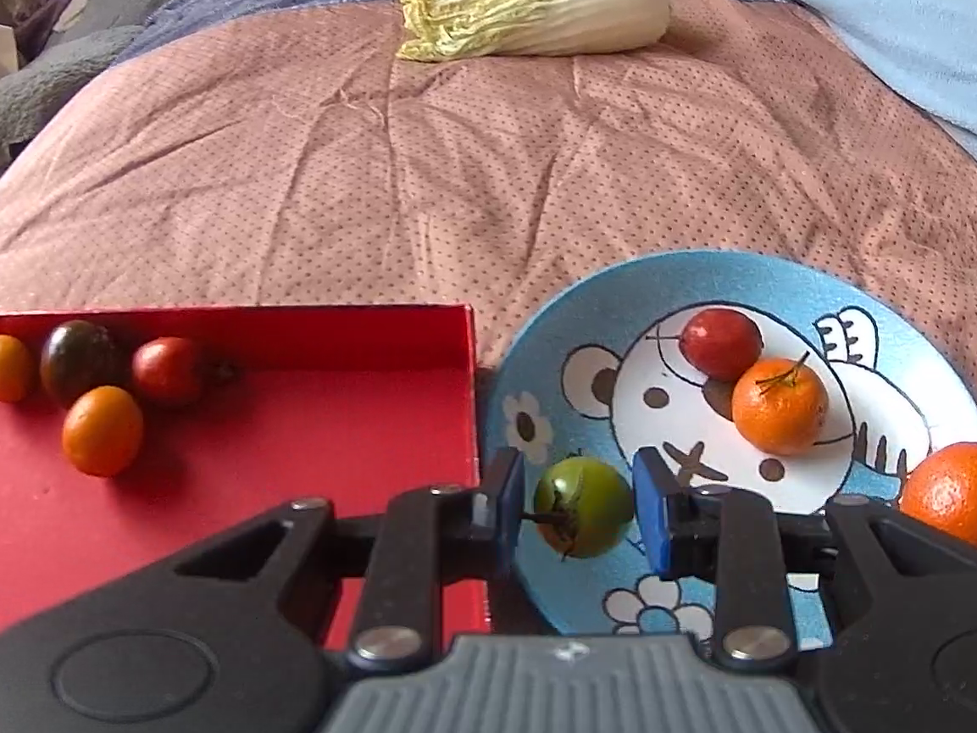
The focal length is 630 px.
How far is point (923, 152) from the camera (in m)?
0.423
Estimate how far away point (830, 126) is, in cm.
42.8
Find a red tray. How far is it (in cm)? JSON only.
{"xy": [309, 432], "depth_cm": 22.2}
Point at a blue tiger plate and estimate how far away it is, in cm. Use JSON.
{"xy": [909, 338], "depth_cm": 25.5}
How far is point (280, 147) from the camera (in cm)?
35.1
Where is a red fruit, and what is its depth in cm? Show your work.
Pixel: (722, 343)
Opposite edges: (700, 370), (741, 313)
Size in the image = sqrt((741 - 700)**2 + (370 - 313)**2) = 70 px
Physical size ~ 2.9 cm
Depth = focal length * physical size / size in the image = 630 * 2.9 / 70 = 26.1 cm
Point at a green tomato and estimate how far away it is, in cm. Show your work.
Pixel: (586, 504)
Opposite edges: (553, 548), (609, 465)
Size in the image = sqrt((609 - 553)**2 + (548 - 465)**2) = 100 px
Physical size ~ 2.4 cm
Depth = focal length * physical size / size in the image = 630 * 2.4 / 100 = 15.1 cm
